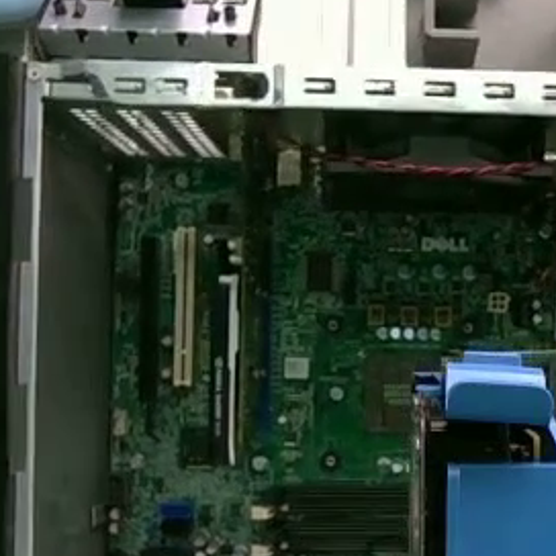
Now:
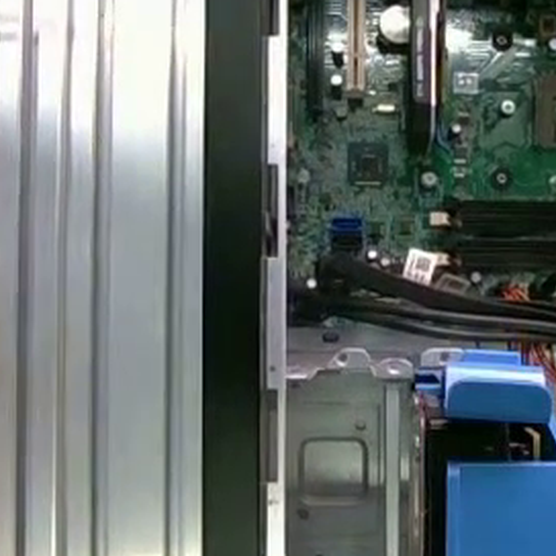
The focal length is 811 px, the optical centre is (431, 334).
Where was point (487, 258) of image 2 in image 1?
[314, 541]
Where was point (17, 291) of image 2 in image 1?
out of view
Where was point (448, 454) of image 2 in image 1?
on the gripper
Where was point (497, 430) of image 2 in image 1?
on the gripper
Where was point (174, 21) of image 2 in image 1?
hidden
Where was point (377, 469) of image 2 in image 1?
out of view
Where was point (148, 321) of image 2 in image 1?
out of view
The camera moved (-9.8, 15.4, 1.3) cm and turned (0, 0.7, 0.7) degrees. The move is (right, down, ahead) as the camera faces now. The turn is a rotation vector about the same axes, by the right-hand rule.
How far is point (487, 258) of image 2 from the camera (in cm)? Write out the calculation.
Match in image 1: (314, 541)
Lens distortion: small
Without the rotation = (314, 541) rotated by (0, -0.7, -0.7) degrees = (306, 543)
Shift in y = 543 - 258 = 285 px
Pixels from centre = 543 - 334 = 209 px
Depth = (focal length · move down - pixels from centre · move ahead) / shift = (811 · 15.4 - 209 · 1.3) / 285 = (12489.4 - 271.7) / 285 = 12217.7 / 285 = 42.9 cm
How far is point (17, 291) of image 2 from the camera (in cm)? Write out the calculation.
Match in image 1: out of view, so can't triangulate
Depth by eye ≈ 43.1 cm
